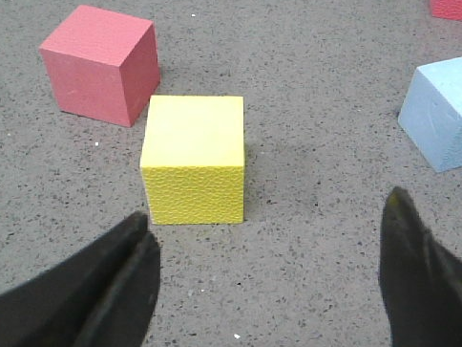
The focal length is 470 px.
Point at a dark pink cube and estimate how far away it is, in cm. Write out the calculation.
Position in the image: (100, 53)
Endpoints: (39, 49), (159, 78)
Span in pixels = √((159 − 39)² + (78 − 49)²) = 123 px
True span ≈ 9.4 cm
Distance from the camera = focal length × true span / span in pixels = 470 × 9.4 / 123 = 35.9 cm
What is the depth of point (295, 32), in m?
0.481
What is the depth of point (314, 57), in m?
0.452
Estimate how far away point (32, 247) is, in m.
0.294
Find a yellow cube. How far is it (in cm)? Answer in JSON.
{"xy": [191, 161], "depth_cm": 27.2}
